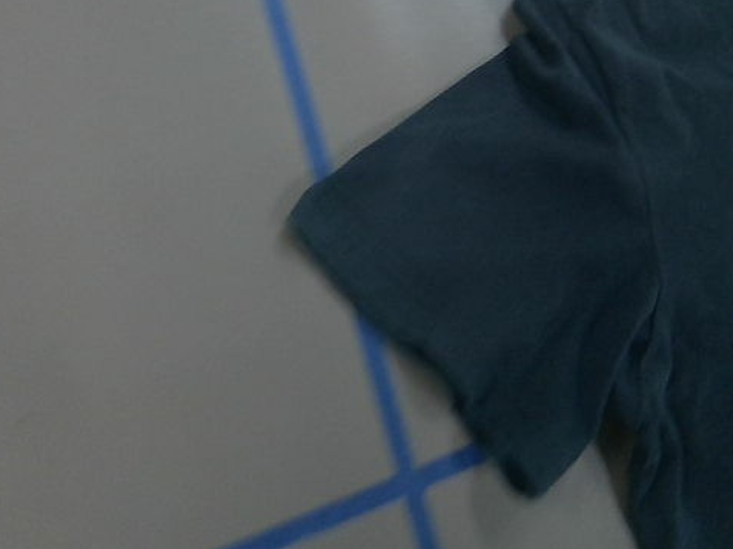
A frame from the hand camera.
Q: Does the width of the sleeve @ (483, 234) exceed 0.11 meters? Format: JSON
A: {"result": true}
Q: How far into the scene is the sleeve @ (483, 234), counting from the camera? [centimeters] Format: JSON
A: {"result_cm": 35.9}
